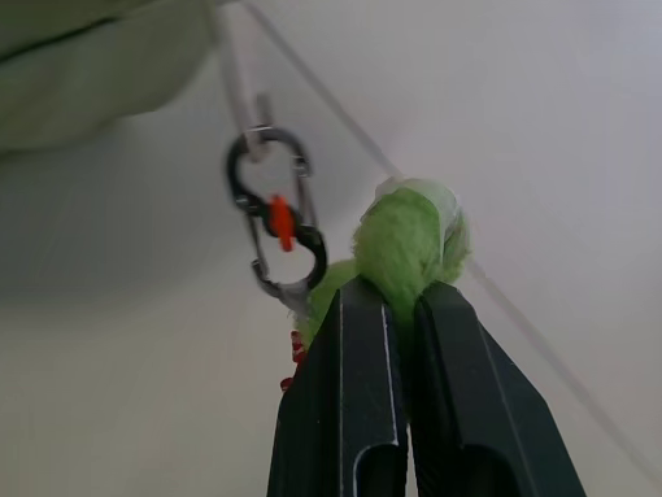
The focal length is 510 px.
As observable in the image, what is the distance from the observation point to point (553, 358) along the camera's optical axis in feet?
0.82

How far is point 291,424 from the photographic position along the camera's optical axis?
6.2cm

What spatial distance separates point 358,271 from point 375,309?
0.039 feet

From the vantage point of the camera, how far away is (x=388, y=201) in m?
0.09

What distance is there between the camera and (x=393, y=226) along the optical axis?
3.41 inches

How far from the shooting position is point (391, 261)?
8.4 cm

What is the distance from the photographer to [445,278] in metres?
0.09

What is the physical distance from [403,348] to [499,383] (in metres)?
0.02

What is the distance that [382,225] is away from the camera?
8.8 cm

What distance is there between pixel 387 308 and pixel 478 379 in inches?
0.72

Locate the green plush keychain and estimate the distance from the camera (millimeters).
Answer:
(412, 242), 85 millimeters

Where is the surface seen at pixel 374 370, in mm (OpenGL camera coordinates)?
(6, -16, -66)

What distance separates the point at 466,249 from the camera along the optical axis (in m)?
0.11

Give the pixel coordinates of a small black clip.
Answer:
(277, 223)

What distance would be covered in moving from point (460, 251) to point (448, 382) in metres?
0.04

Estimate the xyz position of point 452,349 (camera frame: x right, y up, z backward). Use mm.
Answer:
(17, -14, -70)
